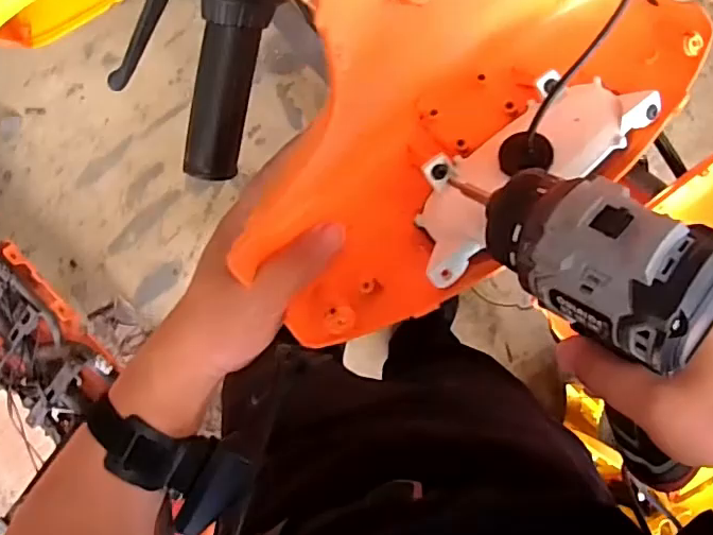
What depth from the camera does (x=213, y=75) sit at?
37.2 centimetres

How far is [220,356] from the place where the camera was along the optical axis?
1.143ft

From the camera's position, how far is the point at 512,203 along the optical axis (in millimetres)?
275

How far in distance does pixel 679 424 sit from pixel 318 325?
18.9cm

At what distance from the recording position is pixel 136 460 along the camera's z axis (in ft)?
1.10

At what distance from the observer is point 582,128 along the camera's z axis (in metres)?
0.33

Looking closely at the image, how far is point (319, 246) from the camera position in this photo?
0.35 m

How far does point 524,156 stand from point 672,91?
10.0 centimetres

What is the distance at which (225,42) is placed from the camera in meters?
0.36

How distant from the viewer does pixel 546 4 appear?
34.6 cm

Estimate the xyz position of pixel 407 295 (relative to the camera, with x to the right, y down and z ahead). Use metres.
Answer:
(0.027, 0.015, 0.341)

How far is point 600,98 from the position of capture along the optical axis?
333 millimetres

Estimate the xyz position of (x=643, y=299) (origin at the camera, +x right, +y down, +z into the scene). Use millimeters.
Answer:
(105, 11, 223)

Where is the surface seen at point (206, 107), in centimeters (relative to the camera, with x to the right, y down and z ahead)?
(-9.1, -9.7, 38.0)

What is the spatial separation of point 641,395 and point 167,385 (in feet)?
0.80
